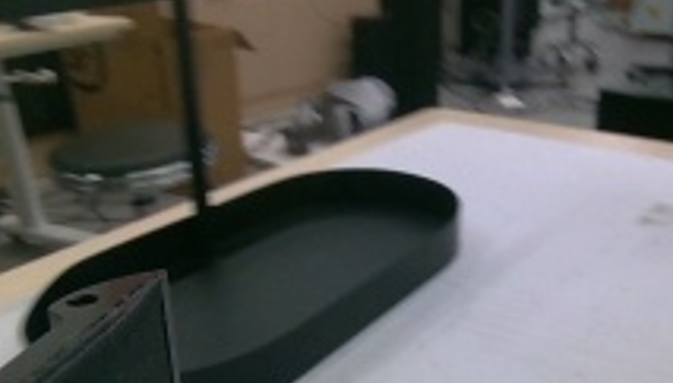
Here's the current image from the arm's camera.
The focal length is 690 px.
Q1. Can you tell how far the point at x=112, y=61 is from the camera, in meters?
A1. 2.36 meters

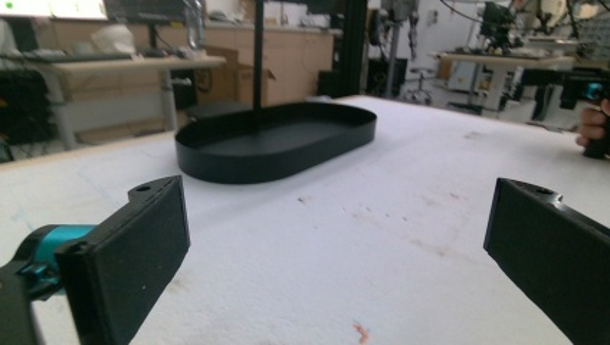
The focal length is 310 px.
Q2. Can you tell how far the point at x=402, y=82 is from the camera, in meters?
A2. 3.83 meters

